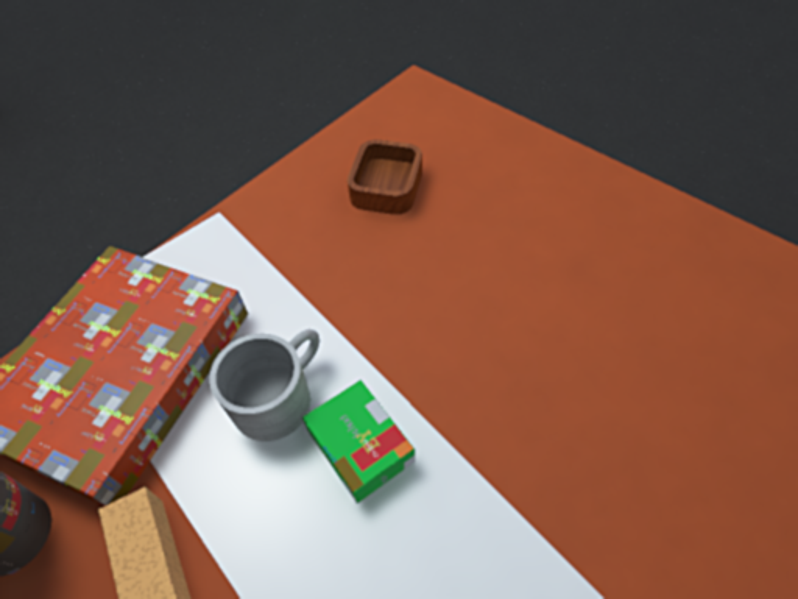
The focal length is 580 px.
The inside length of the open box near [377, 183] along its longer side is 7.5 centimetres.
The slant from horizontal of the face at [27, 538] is 88 degrees.
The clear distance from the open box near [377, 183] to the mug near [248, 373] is 19.3 centimetres.
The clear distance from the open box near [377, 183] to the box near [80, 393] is 18.0 centimetres.
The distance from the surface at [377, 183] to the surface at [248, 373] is 28.1 centimetres.
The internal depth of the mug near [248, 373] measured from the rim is 5.3 centimetres.
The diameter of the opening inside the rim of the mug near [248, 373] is 6.6 centimetres.
